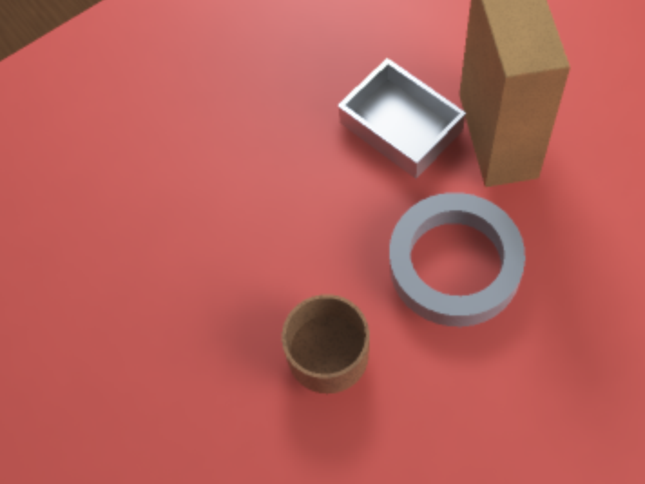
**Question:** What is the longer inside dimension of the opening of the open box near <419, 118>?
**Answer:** 0.083 metres.

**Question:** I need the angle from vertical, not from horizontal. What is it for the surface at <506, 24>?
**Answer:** 90 deg.

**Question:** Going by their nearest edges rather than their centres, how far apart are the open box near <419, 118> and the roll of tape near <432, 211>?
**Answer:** 0.032 metres.

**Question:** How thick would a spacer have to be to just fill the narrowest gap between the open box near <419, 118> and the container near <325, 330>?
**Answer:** 0.141 metres.

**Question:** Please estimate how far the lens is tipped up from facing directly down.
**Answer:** 26 deg.

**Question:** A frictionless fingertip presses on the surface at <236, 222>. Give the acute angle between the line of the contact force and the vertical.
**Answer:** 0 deg.

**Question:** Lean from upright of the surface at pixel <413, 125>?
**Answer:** 90 deg.

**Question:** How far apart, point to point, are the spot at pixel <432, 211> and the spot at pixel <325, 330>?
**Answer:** 0.132 metres.

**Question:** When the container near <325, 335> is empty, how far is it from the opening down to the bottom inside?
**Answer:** 0.035 metres.

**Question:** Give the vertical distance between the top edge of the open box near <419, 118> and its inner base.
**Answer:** 0.025 metres.

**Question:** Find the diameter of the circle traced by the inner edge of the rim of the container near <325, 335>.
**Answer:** 0.060 metres.

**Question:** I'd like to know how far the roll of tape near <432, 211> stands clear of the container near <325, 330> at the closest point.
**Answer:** 0.042 metres.

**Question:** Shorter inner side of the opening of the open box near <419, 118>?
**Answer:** 0.060 metres.

